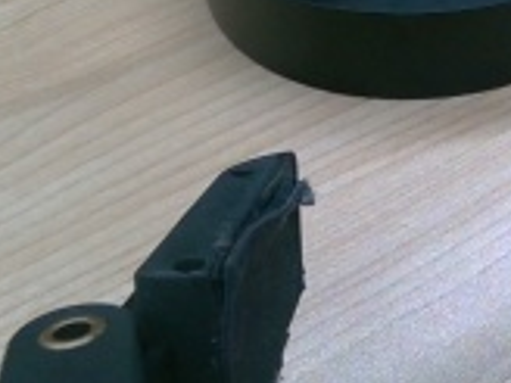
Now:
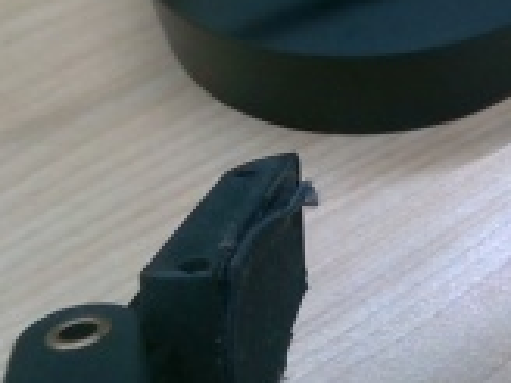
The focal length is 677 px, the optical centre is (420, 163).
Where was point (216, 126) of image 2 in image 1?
[256, 88]
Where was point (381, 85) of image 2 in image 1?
[427, 46]
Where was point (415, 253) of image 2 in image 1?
[459, 213]
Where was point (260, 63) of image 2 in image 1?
[305, 21]
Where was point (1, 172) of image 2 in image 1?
[42, 127]
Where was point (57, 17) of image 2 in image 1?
out of view
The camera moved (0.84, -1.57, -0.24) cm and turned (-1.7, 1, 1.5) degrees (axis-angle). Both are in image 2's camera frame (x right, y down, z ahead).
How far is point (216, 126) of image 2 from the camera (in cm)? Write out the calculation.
In image 1: (256, 88)
Lens distortion: small
Corrected for the turn = (256, 88) rotated by (1.7, -1, -1.5) degrees = (241, 72)
Shift in y = 72 − 126 = -54 px
Pixels from centre = 72 − 163 = -91 px
Depth = (focal length × move down − pixels from centre × move ahead) ÷ shift = (677 × (-1.57) − (-91) × (-0.24)) ÷ (-54) = (-1062.89 − 21.84) ÷ (-54) = -1084.73 ÷ (-54) = 20.1 cm
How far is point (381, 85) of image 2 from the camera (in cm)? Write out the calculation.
In image 1: (427, 46)
Lens distortion: small
Corrected for the turn = (427, 46) rotated by (1.7, -1, -1.5) degrees = (412, 25)
Shift in y = 25 − 85 = -60 px
Pixels from centre = 25 − 163 = -138 px
Depth = (focal length × move down − pixels from centre × move ahead) ÷ shift = (677 × (-1.57) − (-138) × (-0.24)) ÷ (-60) = (-1062.89 − 33.12) ÷ (-60) = -1096.01 ÷ (-60) = 18.3 cm
